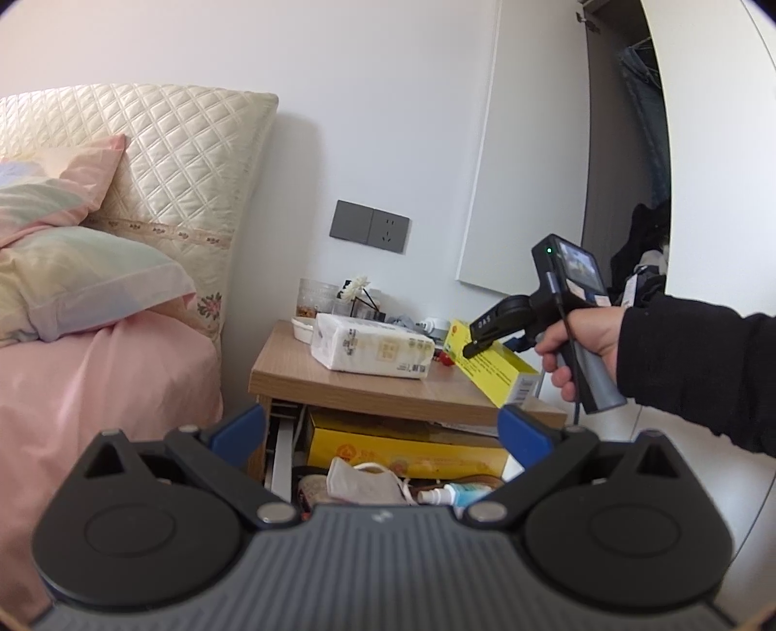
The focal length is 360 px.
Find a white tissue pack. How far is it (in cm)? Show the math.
Location: (348, 344)
Edge pixels: (368, 373), (376, 322)
Apparent size = sqrt((376 - 368)^2 + (373 - 322)^2) = 52 px
Physical size ≈ 6.1 cm
Depth = focal length * physical size / apparent size = 360 * 6.1 / 52 = 42.2 cm
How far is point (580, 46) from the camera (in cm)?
81.8
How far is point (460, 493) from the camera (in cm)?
38.2
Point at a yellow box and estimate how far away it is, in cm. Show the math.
Location: (497, 371)
Edge pixels: (473, 382), (502, 344)
Apparent size = sqrt((502 - 473)^2 + (382 - 344)^2) = 48 px
Physical size ≈ 6.1 cm
Depth = focal length * physical size / apparent size = 360 * 6.1 / 48 = 45.8 cm
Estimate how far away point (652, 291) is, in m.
0.666
